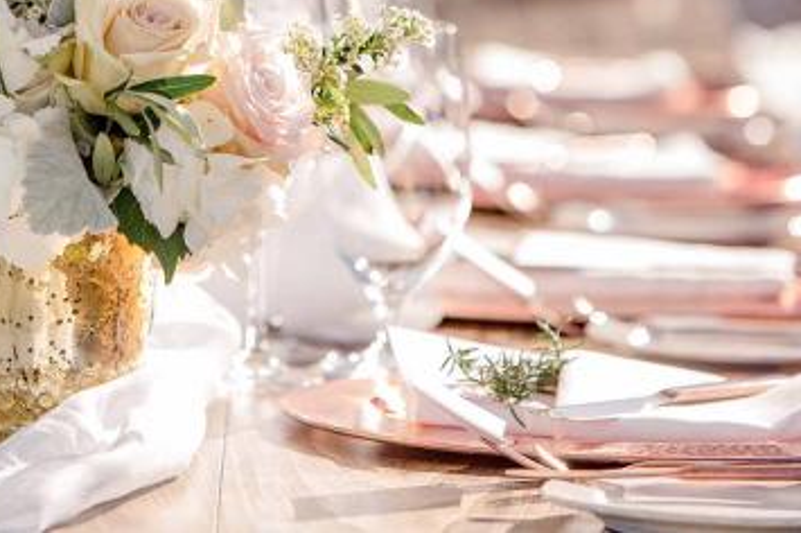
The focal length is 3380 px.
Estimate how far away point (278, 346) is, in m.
2.08
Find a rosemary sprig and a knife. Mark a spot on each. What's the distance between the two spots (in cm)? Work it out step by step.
Rosemary sprig: pixel (513, 369), depth ≈ 185.0 cm
Knife: pixel (666, 398), depth ≈ 182.3 cm
Difference across the image ≈ 8.2 cm
Depth difference = 185.0 - 182.3 = 2.7 cm
Total distance = √(difference across the image² + depth difference²) = √(8.2² + 2.7²) = 8.6 cm
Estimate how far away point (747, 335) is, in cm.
208.9
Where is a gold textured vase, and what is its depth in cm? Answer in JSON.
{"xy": [39, 328], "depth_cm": 179.7}
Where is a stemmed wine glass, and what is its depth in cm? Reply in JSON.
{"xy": [420, 186], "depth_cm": 199.7}
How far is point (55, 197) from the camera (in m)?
1.70
